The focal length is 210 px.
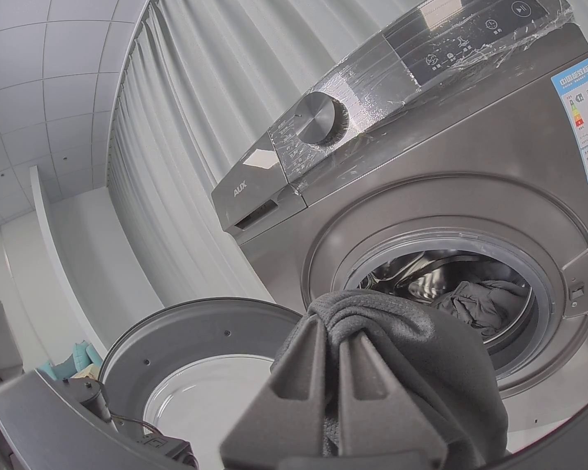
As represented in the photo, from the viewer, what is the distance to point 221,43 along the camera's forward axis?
0.856 metres

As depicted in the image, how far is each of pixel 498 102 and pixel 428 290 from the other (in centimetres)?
56.0

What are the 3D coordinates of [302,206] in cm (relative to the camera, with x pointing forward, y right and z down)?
(29.4, 1.1, -3.9)

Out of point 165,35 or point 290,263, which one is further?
point 165,35

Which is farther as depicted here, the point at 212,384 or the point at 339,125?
the point at 212,384

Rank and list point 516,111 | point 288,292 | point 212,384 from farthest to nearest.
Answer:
point 288,292, point 212,384, point 516,111

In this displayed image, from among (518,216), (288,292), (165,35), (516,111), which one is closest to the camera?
(516,111)

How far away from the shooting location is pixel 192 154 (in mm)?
1247

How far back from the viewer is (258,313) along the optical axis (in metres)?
0.339

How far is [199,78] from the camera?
0.990 meters

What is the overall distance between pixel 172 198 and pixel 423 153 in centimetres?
182.8

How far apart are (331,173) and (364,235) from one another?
9.3cm

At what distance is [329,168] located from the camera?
0.798 ft

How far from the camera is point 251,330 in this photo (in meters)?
0.329

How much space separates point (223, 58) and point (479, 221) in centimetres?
128.3

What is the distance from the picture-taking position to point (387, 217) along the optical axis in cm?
24.0

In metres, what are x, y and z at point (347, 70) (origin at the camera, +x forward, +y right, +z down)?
(0.183, 0.053, -0.175)

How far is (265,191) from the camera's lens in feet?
1.030

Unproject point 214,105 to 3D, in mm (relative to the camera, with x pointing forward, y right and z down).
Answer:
(997, -445, -669)

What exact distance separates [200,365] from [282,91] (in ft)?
3.065

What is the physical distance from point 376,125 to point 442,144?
0.226 ft

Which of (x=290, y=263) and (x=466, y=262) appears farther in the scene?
(x=466, y=262)

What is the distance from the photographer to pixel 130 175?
6.997 feet
